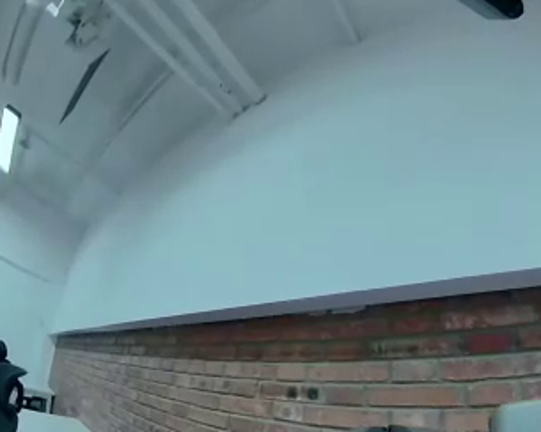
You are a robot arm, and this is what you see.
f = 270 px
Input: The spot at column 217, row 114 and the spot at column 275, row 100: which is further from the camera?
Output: The spot at column 217, row 114
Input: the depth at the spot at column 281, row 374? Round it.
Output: 0.7 metres
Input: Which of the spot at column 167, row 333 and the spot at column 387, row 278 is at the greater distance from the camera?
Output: The spot at column 167, row 333
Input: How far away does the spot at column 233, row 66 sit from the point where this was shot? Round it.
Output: 1.8 metres
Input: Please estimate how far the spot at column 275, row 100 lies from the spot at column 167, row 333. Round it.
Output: 1.4 metres
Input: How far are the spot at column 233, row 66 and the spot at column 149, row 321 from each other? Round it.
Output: 1.5 metres
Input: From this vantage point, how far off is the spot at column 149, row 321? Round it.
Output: 1.2 metres
